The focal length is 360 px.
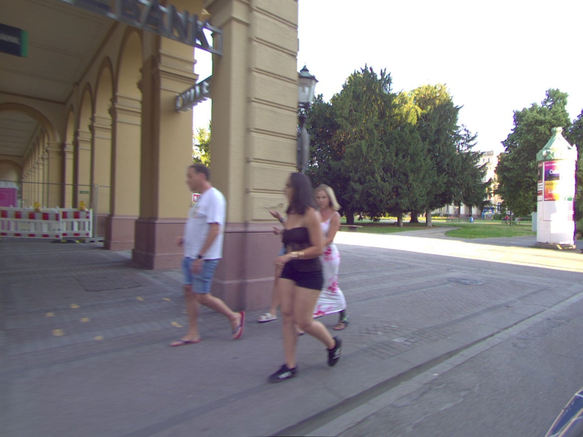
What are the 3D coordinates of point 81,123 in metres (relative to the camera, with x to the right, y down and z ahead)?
(-9.18, -3.98, 15.91)

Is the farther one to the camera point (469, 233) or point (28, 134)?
point (28, 134)

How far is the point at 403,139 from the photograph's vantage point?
31013mm

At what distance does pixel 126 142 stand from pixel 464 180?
102 ft

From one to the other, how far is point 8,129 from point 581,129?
4651cm

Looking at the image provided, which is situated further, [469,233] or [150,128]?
[469,233]

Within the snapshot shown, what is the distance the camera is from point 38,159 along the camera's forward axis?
24131 millimetres

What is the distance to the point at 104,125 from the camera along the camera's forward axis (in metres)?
13.5

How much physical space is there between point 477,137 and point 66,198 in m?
34.3

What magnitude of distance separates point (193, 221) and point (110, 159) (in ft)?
30.0

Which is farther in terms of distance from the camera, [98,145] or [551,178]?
[551,178]

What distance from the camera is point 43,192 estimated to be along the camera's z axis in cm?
2168

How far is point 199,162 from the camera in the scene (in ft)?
12.2

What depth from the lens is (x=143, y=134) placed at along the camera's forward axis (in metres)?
8.47

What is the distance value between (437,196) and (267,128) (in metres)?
34.1

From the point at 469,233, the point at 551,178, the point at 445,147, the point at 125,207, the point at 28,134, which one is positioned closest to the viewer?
the point at 125,207

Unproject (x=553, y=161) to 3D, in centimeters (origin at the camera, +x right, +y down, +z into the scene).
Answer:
(1159, -243, 1579)

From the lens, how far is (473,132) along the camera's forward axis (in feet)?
114

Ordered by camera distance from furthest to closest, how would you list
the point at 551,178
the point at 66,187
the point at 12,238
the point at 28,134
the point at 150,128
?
the point at 28,134, the point at 66,187, the point at 551,178, the point at 12,238, the point at 150,128

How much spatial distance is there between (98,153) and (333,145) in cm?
3251

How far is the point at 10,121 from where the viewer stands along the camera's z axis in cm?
2418

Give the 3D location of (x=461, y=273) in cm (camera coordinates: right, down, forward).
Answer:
(413, 128, 871)

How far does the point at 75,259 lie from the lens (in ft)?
28.6
